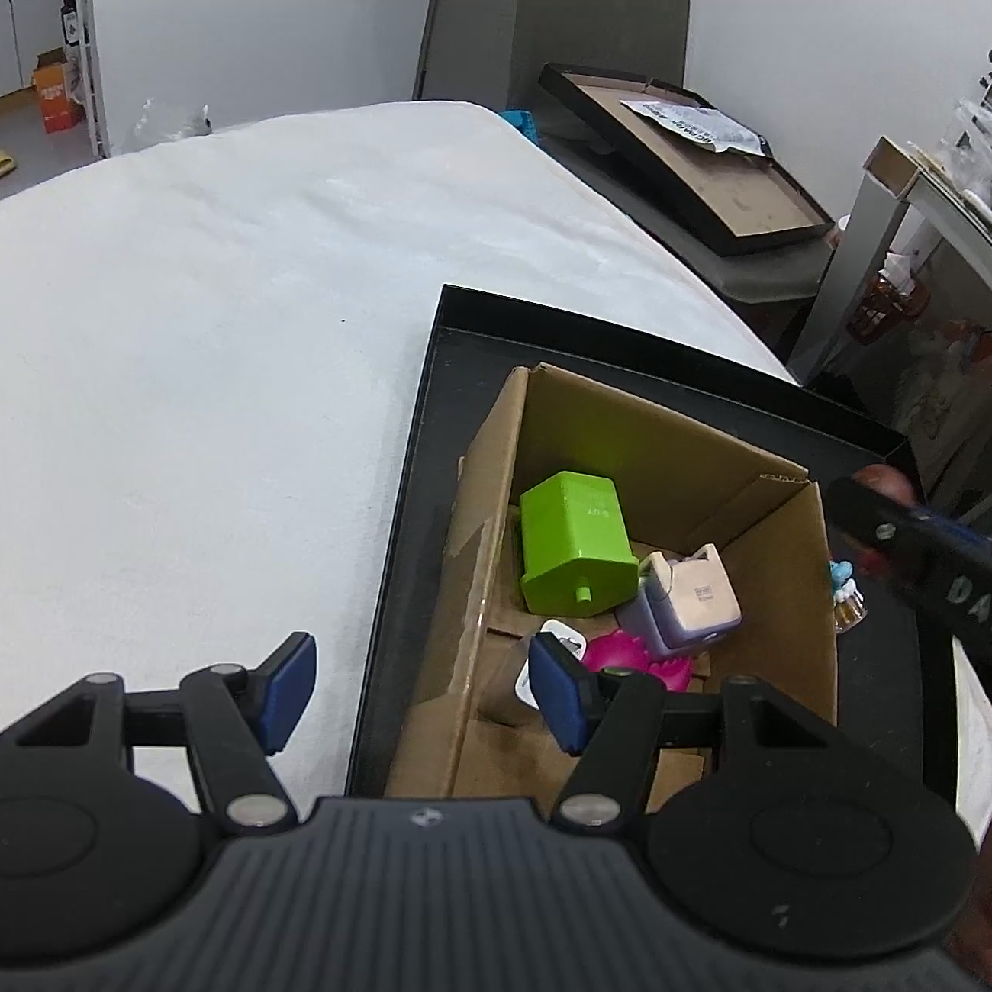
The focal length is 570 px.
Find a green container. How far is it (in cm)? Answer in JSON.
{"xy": [581, 566], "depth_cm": 22.6}
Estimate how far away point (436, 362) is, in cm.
34.1
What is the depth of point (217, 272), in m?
0.363
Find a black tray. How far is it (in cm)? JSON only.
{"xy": [894, 662], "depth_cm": 28.9}
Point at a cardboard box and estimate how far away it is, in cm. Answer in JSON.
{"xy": [690, 484], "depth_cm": 24.4}
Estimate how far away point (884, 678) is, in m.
0.283
